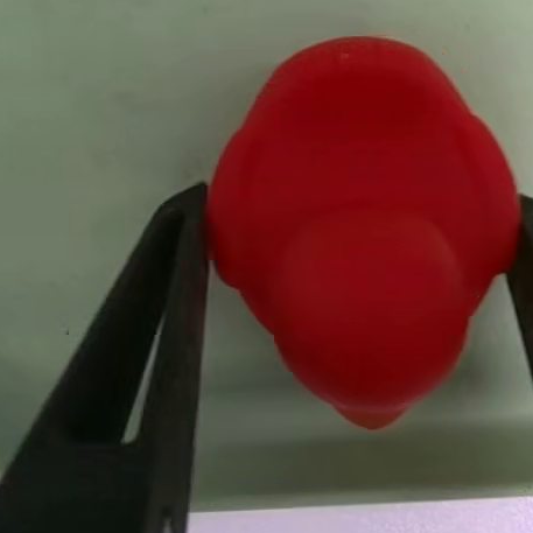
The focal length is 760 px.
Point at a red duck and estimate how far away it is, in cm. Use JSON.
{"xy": [370, 222], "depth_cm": 11.0}
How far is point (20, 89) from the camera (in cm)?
12.5
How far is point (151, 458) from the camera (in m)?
0.082
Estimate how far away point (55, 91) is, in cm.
12.5
